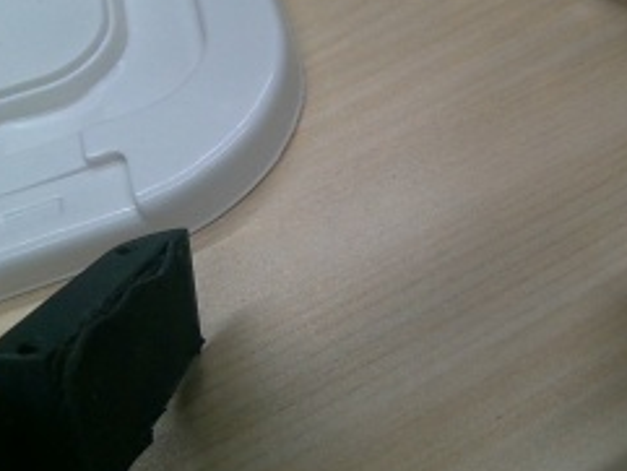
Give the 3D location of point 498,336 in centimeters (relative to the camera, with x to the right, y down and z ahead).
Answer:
(3.4, 1.9, 10.0)

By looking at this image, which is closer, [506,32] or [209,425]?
[209,425]

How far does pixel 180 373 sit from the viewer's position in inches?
3.46

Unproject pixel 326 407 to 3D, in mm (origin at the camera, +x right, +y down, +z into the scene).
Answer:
(3, 30, 100)

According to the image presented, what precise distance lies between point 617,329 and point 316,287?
0.187ft

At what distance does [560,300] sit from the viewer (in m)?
0.101

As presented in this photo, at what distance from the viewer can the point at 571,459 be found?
90 millimetres

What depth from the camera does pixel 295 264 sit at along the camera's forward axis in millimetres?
112

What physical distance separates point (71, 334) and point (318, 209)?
2.37 inches

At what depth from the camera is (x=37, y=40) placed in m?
0.132

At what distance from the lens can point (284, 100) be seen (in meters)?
0.120

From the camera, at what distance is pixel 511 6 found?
135 mm

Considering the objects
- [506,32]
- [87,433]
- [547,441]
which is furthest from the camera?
[506,32]

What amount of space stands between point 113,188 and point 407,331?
0.061 m

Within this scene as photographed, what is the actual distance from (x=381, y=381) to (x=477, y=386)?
0.017 meters

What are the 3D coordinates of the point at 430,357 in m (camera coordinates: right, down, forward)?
(0.021, 0.022, 0.101)

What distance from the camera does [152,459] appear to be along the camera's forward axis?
0.328 feet

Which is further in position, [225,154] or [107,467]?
[225,154]

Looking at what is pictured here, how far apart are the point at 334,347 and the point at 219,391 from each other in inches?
0.85

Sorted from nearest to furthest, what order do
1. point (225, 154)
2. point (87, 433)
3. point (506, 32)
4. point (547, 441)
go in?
point (87, 433) < point (547, 441) < point (225, 154) < point (506, 32)

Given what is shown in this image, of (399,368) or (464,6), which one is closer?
(399,368)

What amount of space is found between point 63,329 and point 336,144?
0.072m

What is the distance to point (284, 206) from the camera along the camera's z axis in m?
0.118
